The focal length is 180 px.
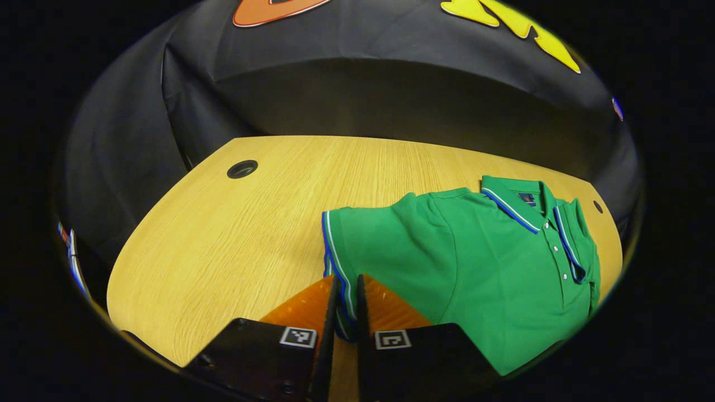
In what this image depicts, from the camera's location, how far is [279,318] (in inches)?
2.74

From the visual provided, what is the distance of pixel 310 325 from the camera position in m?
0.066
